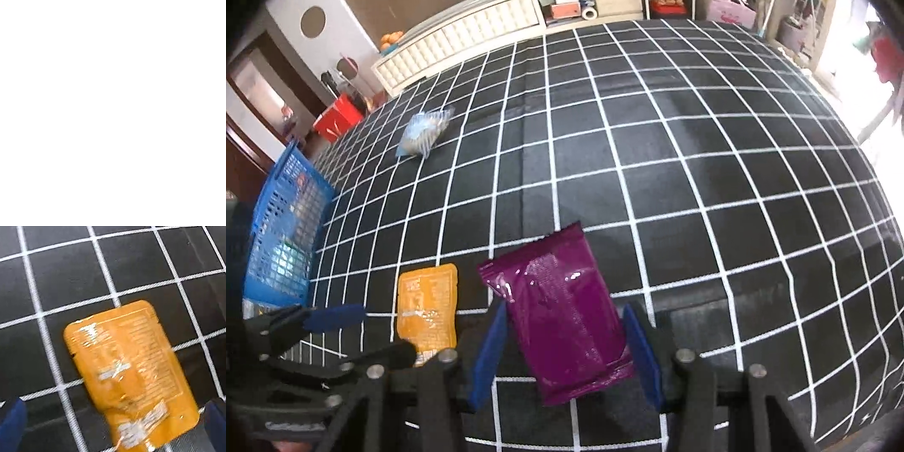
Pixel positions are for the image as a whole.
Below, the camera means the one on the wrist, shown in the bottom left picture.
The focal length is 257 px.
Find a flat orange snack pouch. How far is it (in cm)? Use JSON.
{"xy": [131, 375], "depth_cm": 14.3}
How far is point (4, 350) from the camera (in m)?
0.138
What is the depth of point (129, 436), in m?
0.136
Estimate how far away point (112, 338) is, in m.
0.148
